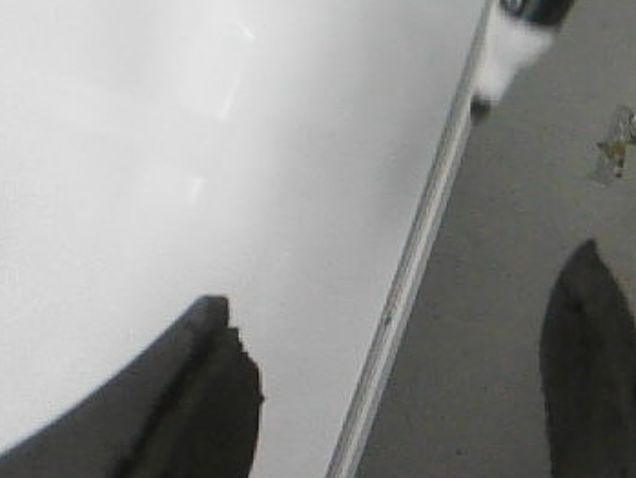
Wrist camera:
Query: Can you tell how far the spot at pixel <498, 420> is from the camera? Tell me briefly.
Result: About 106.2 cm from the camera.
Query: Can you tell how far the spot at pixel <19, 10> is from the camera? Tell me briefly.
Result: About 28.8 cm from the camera.
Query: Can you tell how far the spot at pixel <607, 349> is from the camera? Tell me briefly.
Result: About 10.0 cm from the camera.
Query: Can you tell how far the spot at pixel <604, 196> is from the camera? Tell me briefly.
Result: About 105.4 cm from the camera.
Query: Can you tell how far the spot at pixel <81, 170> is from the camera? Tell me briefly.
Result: About 31.3 cm from the camera.
